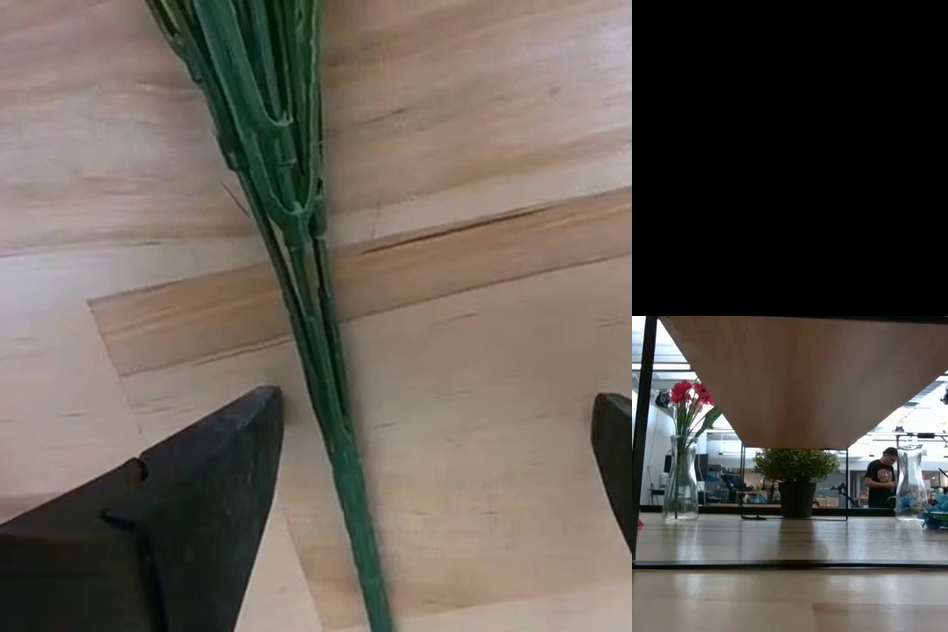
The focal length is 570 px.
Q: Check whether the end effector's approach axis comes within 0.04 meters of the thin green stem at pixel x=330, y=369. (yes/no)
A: Yes.
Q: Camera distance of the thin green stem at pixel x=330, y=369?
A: Roughly 0.106 meters.
